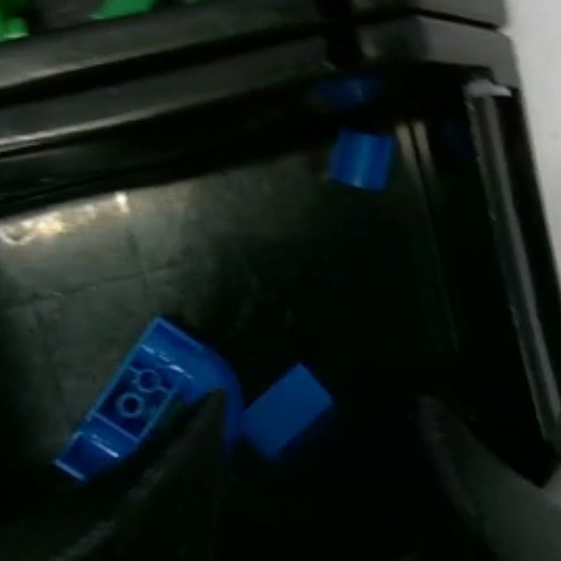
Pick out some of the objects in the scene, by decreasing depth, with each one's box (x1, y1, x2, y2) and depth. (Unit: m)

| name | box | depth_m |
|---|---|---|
| blue toy brick | [328, 129, 397, 191] | 0.235 |
| blue toy brick | [241, 364, 332, 461] | 0.234 |
| blue toy brick | [56, 318, 241, 480] | 0.217 |

